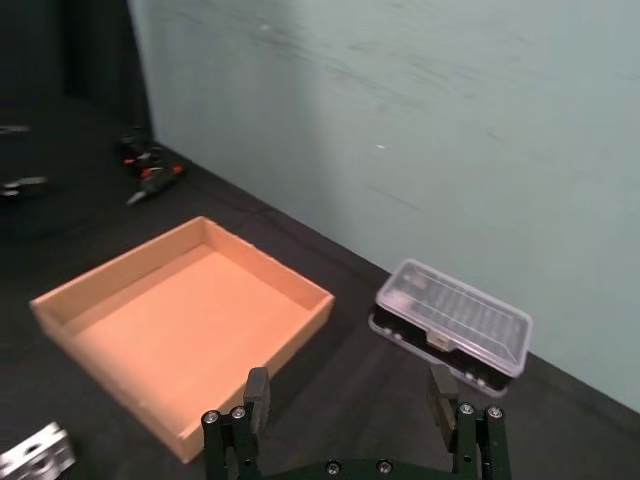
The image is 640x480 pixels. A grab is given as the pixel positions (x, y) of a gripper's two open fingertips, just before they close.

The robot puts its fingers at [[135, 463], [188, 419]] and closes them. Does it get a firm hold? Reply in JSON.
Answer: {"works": false, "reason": "off_balance"}

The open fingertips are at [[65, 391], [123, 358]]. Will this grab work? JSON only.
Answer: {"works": true}

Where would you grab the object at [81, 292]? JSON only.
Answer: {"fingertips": [[73, 397], [130, 365]]}

